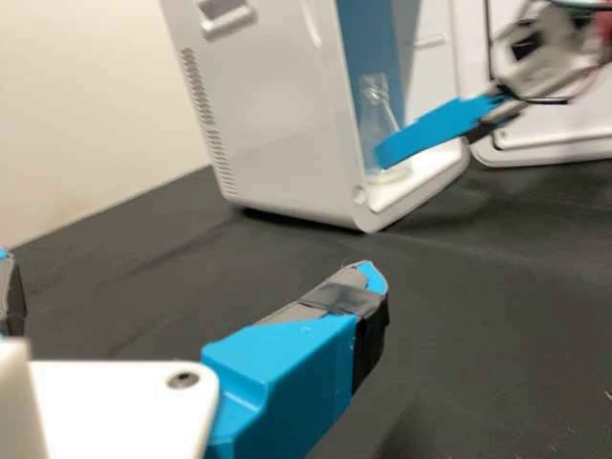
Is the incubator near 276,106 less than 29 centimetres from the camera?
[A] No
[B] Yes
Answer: A
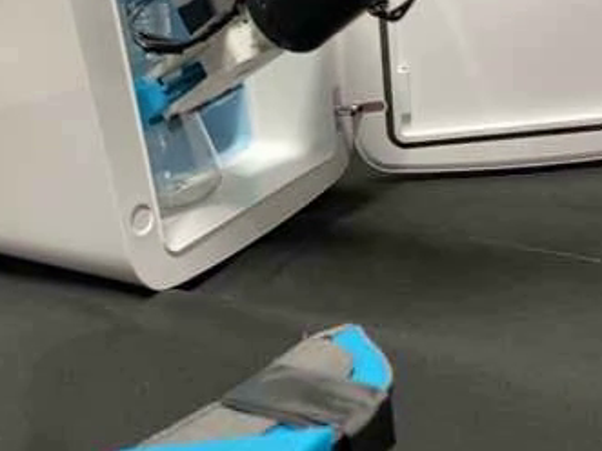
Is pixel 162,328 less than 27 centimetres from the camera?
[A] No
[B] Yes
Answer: A
